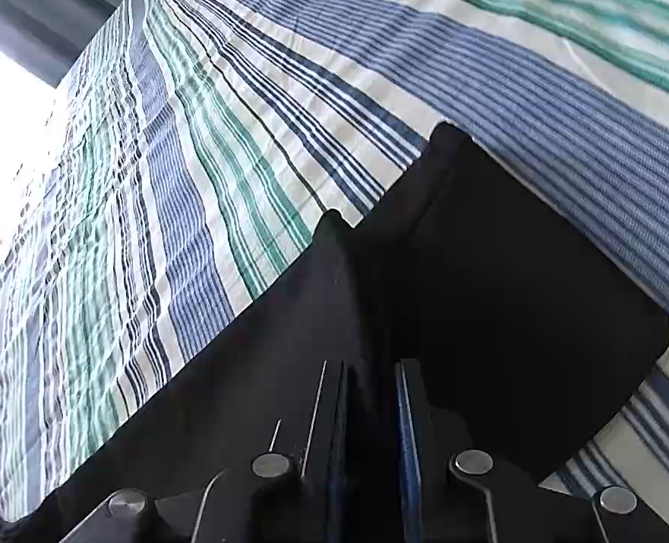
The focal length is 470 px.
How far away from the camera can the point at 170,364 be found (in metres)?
0.29

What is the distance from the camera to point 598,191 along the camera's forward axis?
14.8cm

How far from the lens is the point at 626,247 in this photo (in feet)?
0.44

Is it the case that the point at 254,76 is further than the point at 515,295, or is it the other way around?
the point at 254,76

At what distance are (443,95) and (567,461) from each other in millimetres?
177

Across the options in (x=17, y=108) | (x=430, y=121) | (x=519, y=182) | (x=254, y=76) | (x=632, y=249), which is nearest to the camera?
(x=632, y=249)

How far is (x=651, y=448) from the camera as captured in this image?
11.2cm

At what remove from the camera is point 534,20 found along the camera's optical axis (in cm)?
19.5

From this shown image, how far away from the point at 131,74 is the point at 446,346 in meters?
0.80

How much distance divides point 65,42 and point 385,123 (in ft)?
7.95

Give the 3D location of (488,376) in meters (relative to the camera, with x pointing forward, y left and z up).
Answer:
(0.144, -0.050, -0.035)

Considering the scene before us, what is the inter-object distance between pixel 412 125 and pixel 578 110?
8.6 centimetres

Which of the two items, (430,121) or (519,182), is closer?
(519,182)

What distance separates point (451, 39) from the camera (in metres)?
0.23

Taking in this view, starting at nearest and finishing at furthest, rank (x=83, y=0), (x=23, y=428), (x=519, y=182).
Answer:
1. (x=519, y=182)
2. (x=23, y=428)
3. (x=83, y=0)

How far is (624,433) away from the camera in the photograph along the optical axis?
11.7 centimetres

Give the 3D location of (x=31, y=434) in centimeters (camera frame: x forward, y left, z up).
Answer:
(43.2, 35.0, -18.9)

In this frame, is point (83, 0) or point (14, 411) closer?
point (14, 411)

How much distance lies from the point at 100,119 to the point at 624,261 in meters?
0.84

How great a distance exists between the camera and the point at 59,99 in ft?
4.07

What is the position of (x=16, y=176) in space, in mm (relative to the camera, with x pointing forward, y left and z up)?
(1253, 1048, 298)

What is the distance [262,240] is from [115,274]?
229 millimetres

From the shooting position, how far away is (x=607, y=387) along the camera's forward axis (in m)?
0.12
